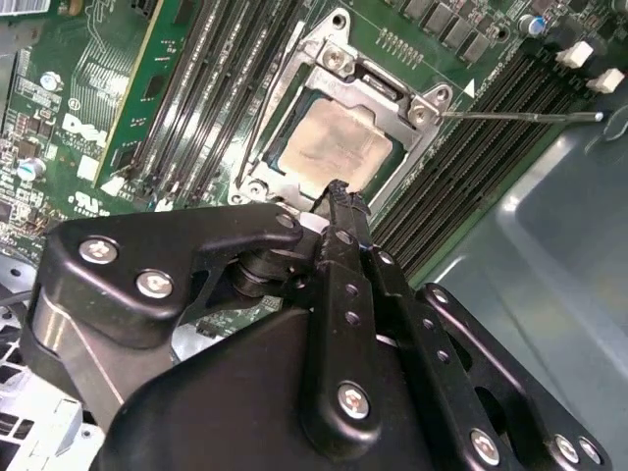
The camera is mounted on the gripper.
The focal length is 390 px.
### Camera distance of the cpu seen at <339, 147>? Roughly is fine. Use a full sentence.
The cpu seen at <339, 147> sits 18 centimetres from the camera.

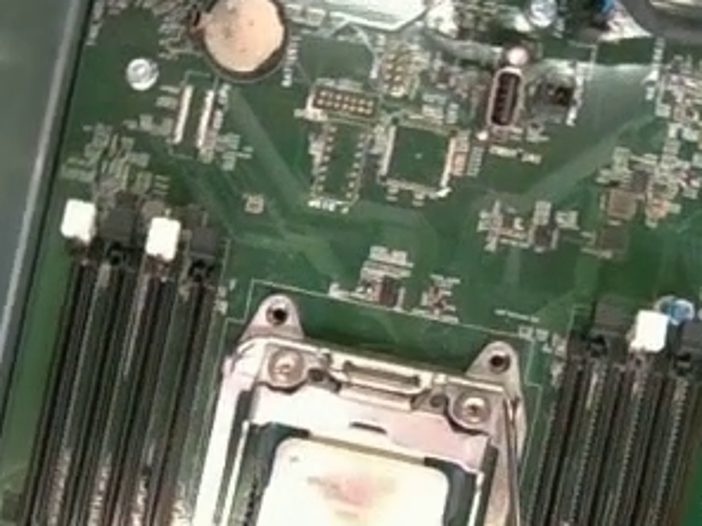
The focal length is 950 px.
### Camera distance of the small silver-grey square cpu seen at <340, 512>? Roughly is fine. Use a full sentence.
The small silver-grey square cpu seen at <340, 512> sits 22 centimetres from the camera.

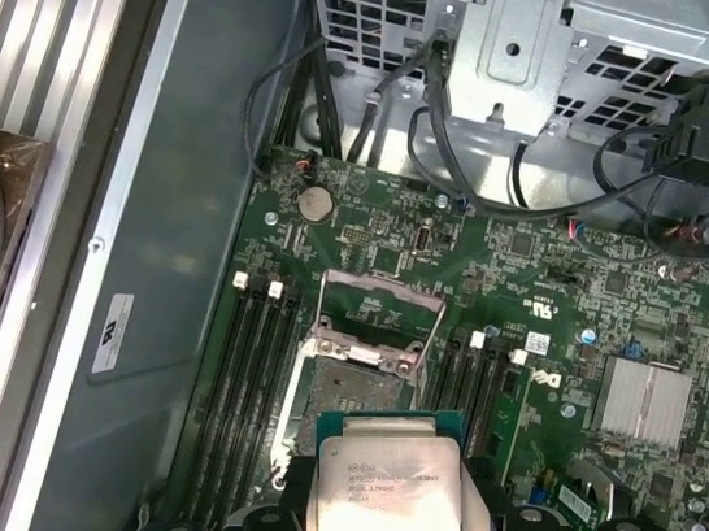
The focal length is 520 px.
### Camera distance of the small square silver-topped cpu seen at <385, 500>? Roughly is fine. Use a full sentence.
The small square silver-topped cpu seen at <385, 500> sits 15 centimetres from the camera.

